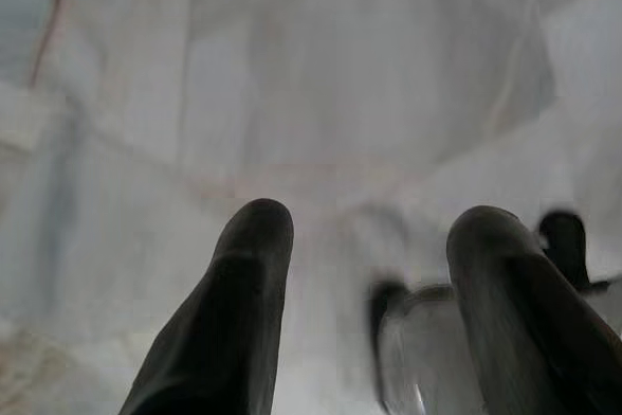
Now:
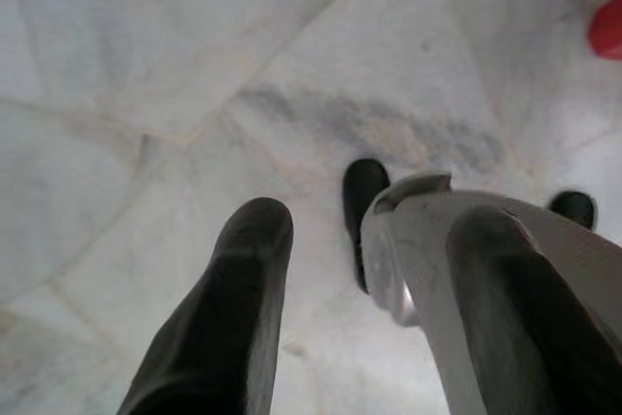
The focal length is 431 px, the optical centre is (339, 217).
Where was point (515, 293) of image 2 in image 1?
on the gripper
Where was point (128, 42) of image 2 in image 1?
[274, 133]
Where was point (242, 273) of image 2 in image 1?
on the gripper
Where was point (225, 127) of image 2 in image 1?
[342, 234]
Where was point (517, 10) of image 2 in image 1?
out of view
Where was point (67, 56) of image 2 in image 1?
[213, 129]
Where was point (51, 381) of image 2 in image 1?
out of view
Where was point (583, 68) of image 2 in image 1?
out of view
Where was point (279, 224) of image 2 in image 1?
on the gripper
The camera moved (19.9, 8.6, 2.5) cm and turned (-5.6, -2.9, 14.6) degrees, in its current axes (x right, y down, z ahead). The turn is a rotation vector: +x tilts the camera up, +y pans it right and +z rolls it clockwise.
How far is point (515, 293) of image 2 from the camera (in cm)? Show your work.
In image 1: it moves with the camera, so can't triangulate
Depth: about 7.0 cm
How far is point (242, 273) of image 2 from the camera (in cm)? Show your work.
In image 1: it moves with the camera, so can't triangulate
Depth: about 7.1 cm
